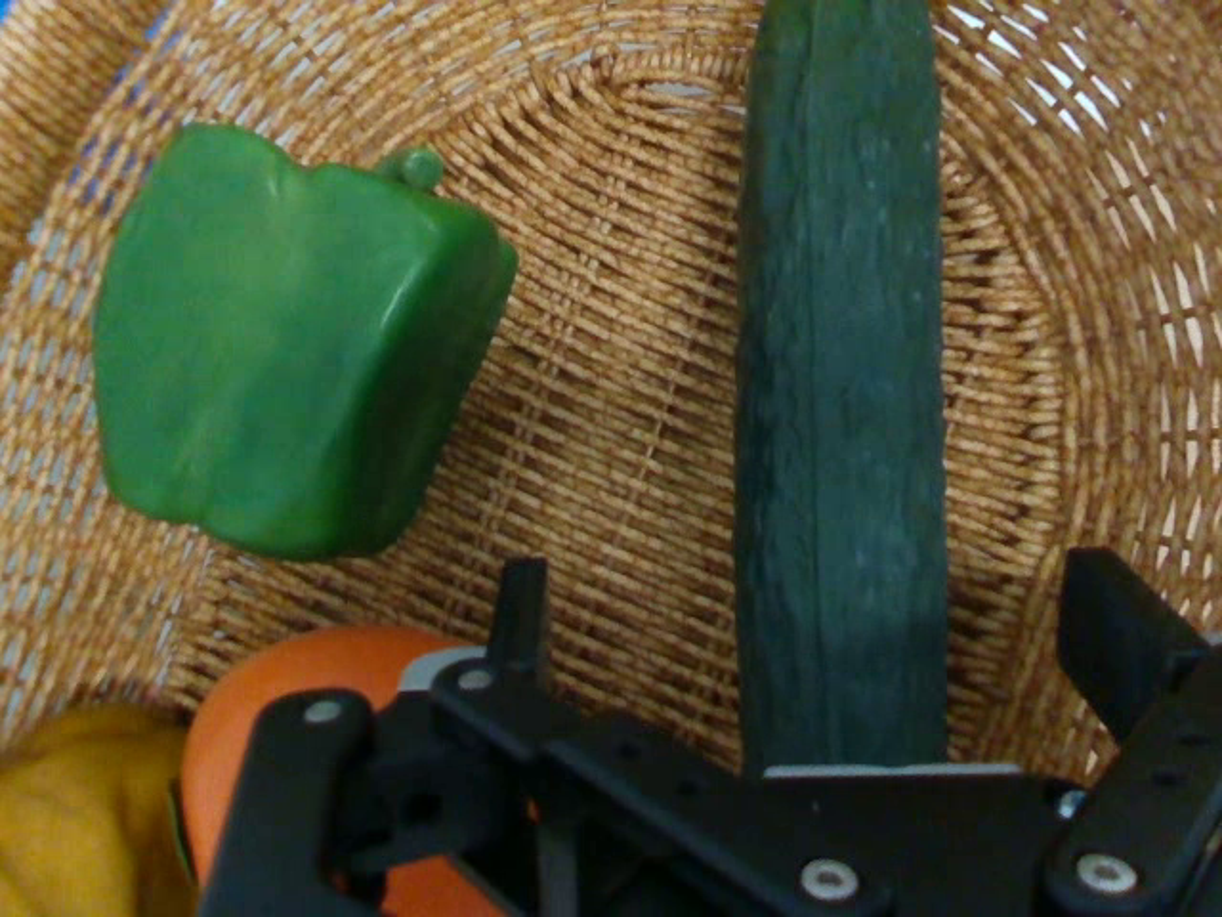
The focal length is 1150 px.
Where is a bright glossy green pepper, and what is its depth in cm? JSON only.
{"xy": [289, 342], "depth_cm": 20.6}
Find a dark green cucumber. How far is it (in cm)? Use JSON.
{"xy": [841, 442], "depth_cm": 19.6}
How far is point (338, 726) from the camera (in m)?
0.129
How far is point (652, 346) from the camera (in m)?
0.255
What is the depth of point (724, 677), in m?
0.246
